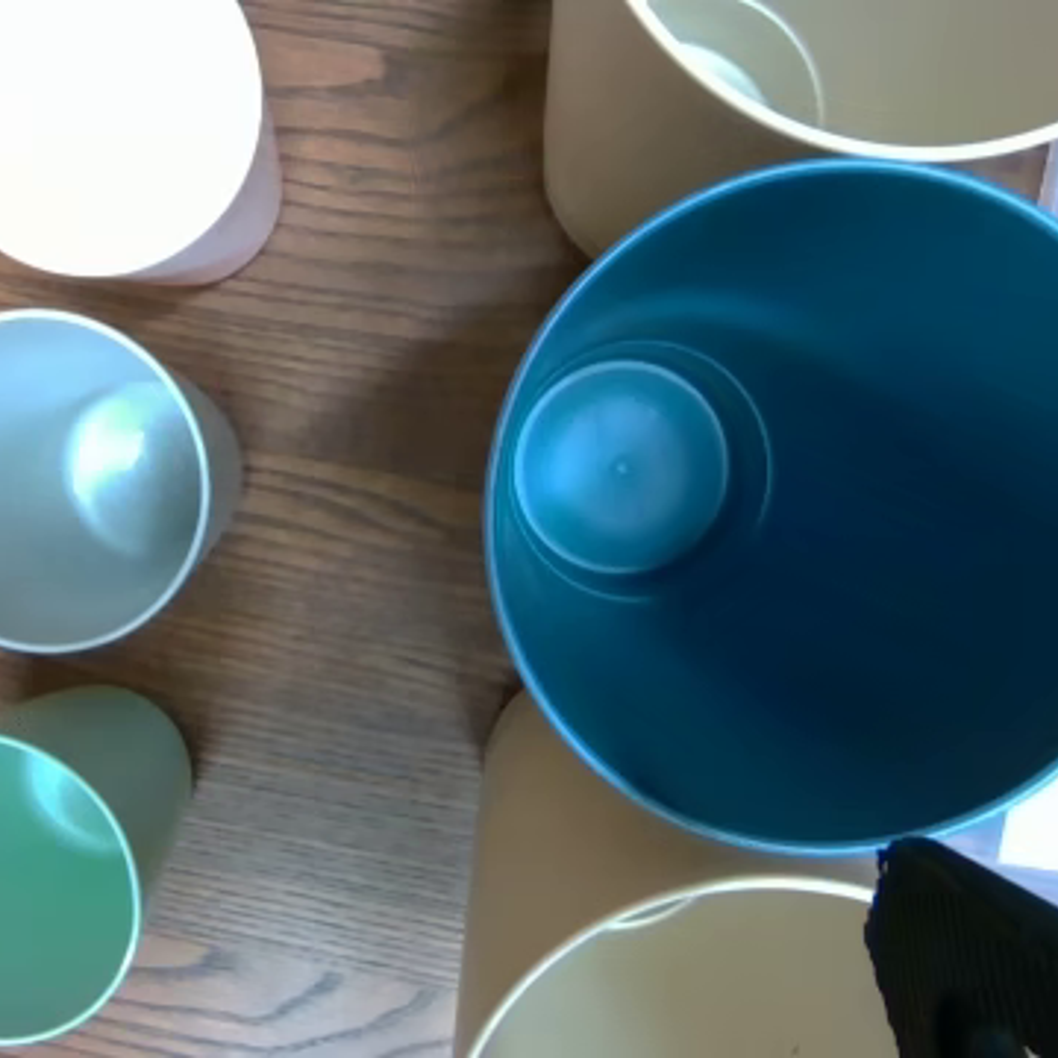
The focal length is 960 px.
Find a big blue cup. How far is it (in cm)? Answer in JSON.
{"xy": [841, 480], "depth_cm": 21.5}
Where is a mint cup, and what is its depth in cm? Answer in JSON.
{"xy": [45, 794], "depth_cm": 30.4}
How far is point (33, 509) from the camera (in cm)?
27.2
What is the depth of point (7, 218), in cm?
20.6
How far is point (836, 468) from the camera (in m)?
0.219
